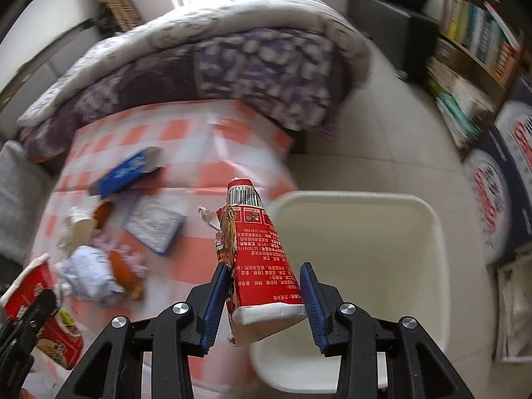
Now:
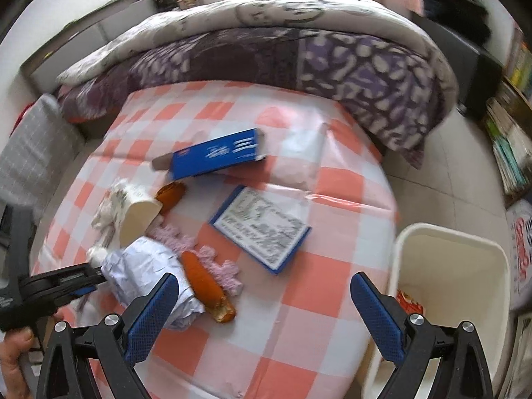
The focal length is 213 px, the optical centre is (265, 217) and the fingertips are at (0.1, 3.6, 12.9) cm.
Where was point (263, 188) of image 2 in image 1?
[159, 193]
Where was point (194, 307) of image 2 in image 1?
[112, 287]
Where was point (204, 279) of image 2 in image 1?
[122, 269]
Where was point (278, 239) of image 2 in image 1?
[161, 229]
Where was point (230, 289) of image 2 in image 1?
[138, 273]
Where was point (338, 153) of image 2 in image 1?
[221, 148]
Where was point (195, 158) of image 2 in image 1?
[109, 180]
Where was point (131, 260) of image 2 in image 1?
[75, 262]
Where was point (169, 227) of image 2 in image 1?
[103, 236]
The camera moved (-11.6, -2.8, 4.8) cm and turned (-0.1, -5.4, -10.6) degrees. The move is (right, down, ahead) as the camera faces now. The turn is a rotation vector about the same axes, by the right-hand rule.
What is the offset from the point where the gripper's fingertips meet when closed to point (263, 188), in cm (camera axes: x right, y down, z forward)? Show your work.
In image 1: (159, 193)
Lens distortion: too large to triangulate
Estimated depth ≈ 24.9 cm
Right of the camera = (x − centre x) × depth ÷ focal length = (263 − 265) × 24.9 ÷ 213 = -0.2 cm
Down from the camera = (y − centre y) × depth ÷ focal length = (188 − 217) × 24.9 ÷ 213 = -3.4 cm
Offset = (right, down, depth) − fingertips = (-0.2, -3.4, 24.9) − (0.1, 3.6, 12.9) = (-0.3, -7.0, 12.0) cm
Would closing now pinch that exact spot? no
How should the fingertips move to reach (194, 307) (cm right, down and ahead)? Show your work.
In image 1: (112, 287)
Lens distortion: too large to triangulate
Estimated depth ≈ 16.5 cm
Right of the camera ≈ -6.2 cm
Down from the camera ≈ 7.8 cm
Offset = (right, down, depth) − fingertips = (-6.2, 7.8, 16.5) − (0.1, 3.6, 12.9) = (-6.3, 4.2, 3.6) cm
Would closing now pinch that exact spot? no
